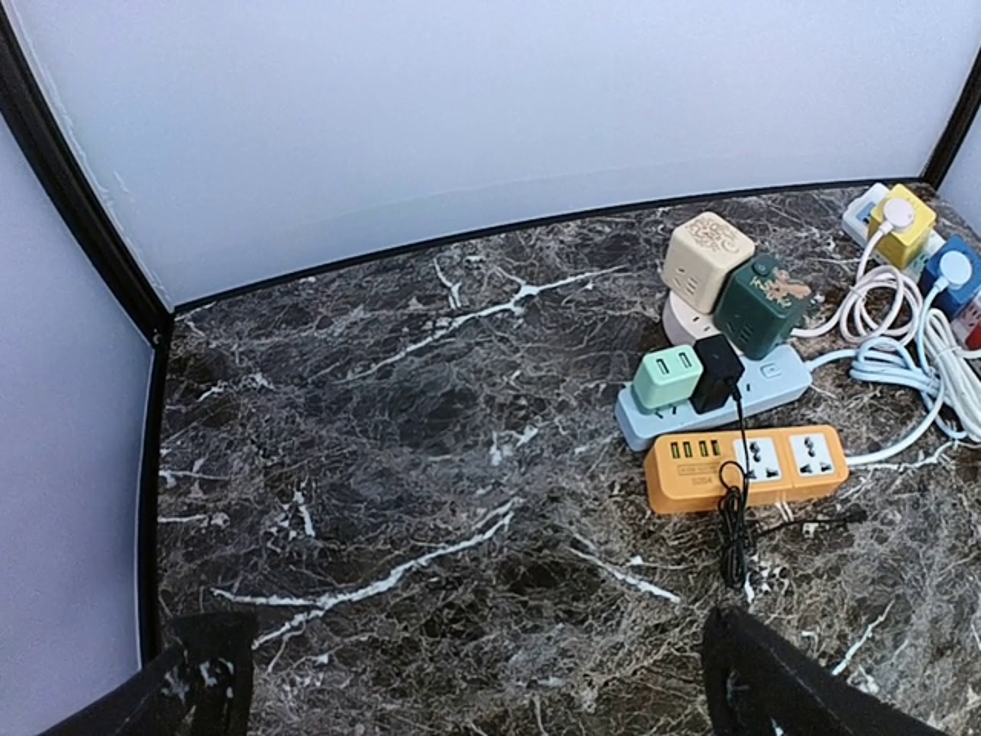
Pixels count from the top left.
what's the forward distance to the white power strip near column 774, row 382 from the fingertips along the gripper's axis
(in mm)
281
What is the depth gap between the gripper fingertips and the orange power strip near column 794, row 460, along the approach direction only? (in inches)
8.6
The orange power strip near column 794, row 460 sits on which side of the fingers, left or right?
right
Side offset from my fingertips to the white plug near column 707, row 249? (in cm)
17.6 to the right
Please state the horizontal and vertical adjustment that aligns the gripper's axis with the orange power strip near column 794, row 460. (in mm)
229 to the right / 109 down
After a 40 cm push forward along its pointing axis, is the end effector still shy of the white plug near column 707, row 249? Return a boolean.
False
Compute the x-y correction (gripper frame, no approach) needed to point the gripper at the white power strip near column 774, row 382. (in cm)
23.6 to the right / 7.5 down
